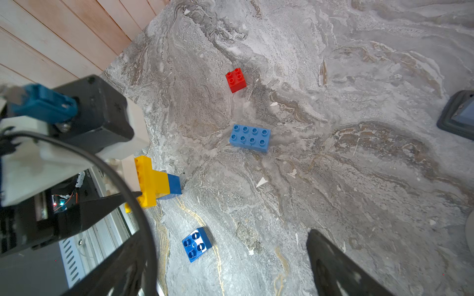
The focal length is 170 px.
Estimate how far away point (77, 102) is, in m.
0.095
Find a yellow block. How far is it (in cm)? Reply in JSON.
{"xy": [154, 181], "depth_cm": 23.4}
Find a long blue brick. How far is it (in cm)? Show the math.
Position in the image: (250, 137)
Edge pixels: (231, 133), (269, 141)
Span in the image = √((269 - 231)² + (141 - 133)²) = 39 px
Actual span ≈ 6.5 cm
Distance from the camera = focal length · actual span / span in the image = 170 · 6.5 / 39 = 28.3 cm
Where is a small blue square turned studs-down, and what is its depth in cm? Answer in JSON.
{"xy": [196, 245], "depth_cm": 25.0}
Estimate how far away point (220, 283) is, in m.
0.242
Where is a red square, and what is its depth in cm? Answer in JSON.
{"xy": [235, 79], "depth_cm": 32.4}
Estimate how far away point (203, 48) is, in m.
0.409
